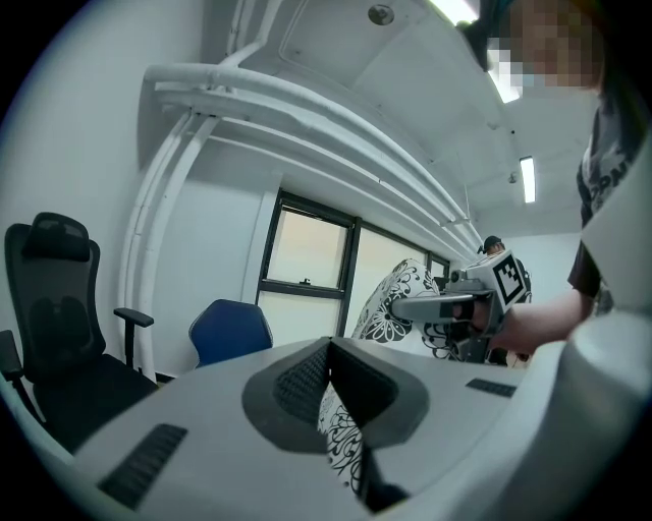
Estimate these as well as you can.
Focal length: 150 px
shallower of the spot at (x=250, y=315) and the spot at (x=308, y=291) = spot at (x=250, y=315)
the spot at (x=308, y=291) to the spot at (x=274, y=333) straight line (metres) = 0.50
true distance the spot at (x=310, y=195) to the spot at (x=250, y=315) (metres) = 1.13
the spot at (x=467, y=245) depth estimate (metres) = 2.16
